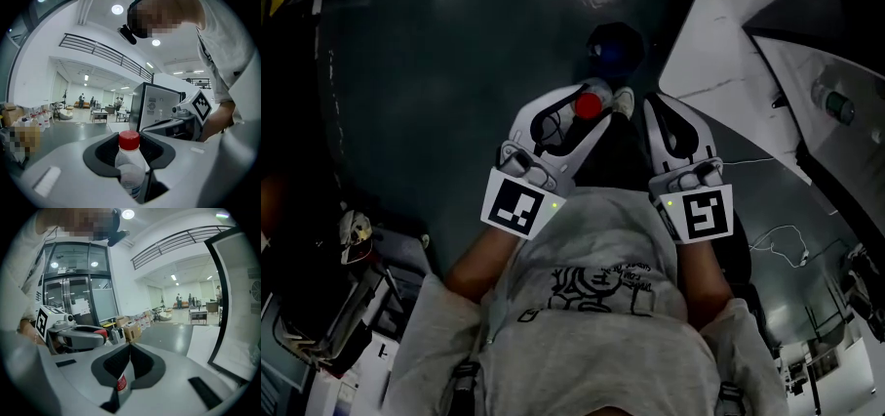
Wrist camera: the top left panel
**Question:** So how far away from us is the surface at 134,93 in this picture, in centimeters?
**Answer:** 68.1 cm

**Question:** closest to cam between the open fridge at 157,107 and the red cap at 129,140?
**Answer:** The red cap

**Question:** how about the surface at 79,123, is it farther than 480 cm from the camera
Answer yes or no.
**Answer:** No

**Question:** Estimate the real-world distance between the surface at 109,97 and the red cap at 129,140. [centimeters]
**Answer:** 690.4 cm

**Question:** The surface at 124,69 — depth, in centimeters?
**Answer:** 298.7 cm

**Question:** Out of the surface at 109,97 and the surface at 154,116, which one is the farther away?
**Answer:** The surface at 109,97

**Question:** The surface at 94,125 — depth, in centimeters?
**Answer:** 221.2 cm

